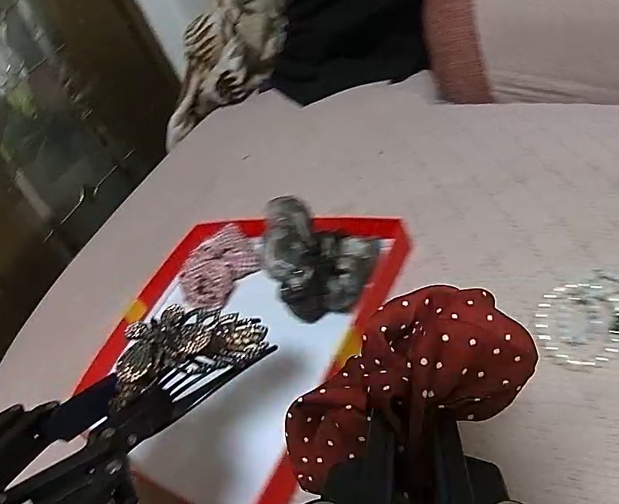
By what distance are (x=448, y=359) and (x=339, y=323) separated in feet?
0.78

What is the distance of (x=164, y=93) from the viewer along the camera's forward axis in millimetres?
1251

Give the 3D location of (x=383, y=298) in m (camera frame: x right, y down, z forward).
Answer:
(0.056, 0.035, 0.346)

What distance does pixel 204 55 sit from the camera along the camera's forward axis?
2.824 ft

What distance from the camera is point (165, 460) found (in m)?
0.33

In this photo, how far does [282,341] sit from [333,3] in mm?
593

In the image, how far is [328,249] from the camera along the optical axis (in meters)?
0.36

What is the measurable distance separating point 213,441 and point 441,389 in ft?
0.83

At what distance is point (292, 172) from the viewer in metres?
0.59

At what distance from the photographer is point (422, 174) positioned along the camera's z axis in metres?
0.47

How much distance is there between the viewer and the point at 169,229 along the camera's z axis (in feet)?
2.11

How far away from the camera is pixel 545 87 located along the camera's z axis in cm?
50.2

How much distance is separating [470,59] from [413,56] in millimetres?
136

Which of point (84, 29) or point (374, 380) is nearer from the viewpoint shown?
point (374, 380)

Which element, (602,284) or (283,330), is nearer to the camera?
(602,284)

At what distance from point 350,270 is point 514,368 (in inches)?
8.86

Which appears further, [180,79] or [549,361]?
[180,79]

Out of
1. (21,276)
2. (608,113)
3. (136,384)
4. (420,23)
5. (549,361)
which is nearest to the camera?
(136,384)

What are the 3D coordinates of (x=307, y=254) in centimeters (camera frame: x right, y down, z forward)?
(-0.1, 0.2, 34.2)

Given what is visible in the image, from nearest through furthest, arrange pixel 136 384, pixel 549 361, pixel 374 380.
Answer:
pixel 374 380 < pixel 136 384 < pixel 549 361

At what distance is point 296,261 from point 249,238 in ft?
0.54

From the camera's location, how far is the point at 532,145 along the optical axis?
426 mm

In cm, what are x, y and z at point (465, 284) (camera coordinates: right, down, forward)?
(11.7, 2.4, 33.1)
